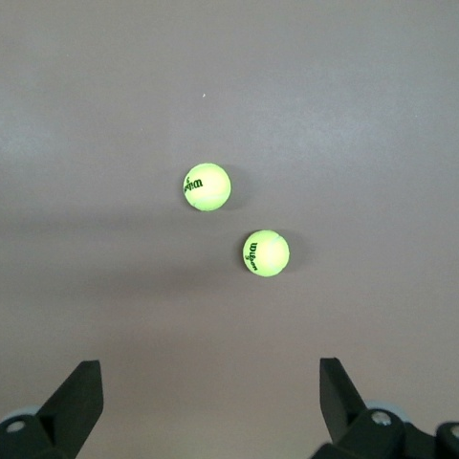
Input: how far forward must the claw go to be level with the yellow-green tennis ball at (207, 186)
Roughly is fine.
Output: 35 cm
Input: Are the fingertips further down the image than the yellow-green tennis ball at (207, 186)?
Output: Yep
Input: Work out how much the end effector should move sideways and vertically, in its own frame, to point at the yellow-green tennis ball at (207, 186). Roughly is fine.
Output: 2 cm left; 8 cm up
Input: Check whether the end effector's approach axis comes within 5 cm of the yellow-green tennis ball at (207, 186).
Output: Nope
